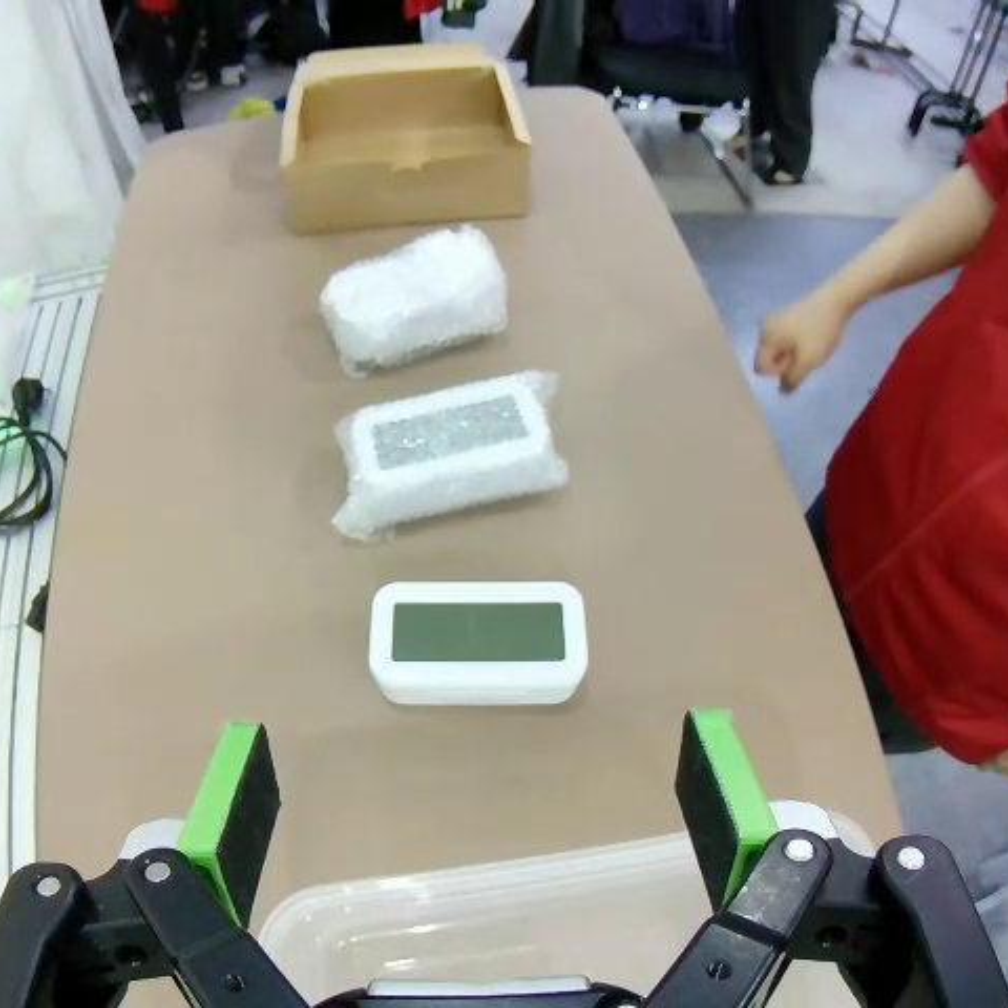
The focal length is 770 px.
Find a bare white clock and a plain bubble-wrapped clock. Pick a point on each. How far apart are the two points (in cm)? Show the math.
Bare white clock: pixel (479, 641), depth ≈ 47.3 cm
Plain bubble-wrapped clock: pixel (416, 295), depth ≈ 60.6 cm
Difference across the image ≈ 26.4 cm
Depth difference = 60.6 - 47.3 = 13.3 cm
Distance = sqrt(difference across the image^2 + depth difference^2) = sqrt(26.4^2 + 13.3^2) = 29.6 cm
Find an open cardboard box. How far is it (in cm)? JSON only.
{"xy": [404, 137], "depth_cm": 82.3}
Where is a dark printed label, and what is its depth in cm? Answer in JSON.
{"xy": [446, 450], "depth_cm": 53.5}
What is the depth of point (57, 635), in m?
0.522
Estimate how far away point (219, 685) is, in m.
0.505
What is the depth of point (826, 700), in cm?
49.5
